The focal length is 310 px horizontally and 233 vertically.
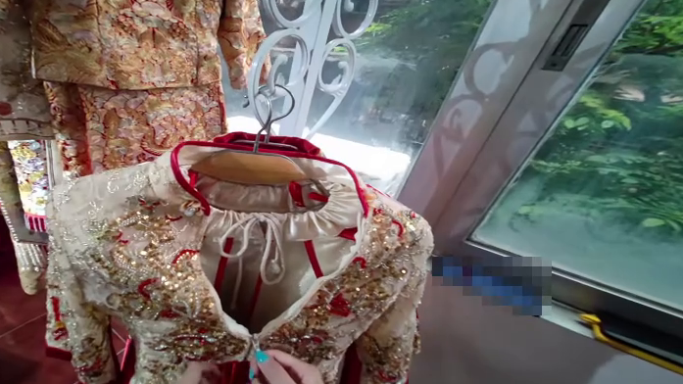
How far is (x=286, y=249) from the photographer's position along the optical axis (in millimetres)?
381

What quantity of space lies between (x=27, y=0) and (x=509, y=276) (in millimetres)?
984

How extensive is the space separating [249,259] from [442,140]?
468mm

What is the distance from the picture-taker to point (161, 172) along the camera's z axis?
0.262 m

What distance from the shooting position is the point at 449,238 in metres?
0.779

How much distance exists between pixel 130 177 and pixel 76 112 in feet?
0.884

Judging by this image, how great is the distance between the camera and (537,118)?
58.8cm

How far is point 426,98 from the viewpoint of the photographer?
25.38 inches

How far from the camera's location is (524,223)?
2.337 ft

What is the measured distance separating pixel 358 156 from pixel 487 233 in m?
0.752

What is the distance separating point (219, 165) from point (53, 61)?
32.7 centimetres

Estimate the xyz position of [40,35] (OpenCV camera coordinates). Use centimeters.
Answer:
(-39.6, -28.0, 30.0)

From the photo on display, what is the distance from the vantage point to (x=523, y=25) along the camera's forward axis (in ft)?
1.683

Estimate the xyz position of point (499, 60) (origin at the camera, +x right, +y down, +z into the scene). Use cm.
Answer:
(23.6, -27.5, 55.4)

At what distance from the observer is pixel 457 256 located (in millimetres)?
811

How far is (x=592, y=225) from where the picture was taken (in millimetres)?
681

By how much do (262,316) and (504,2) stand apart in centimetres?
67.5

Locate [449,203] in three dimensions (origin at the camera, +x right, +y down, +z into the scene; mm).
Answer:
(201, 25, 722)
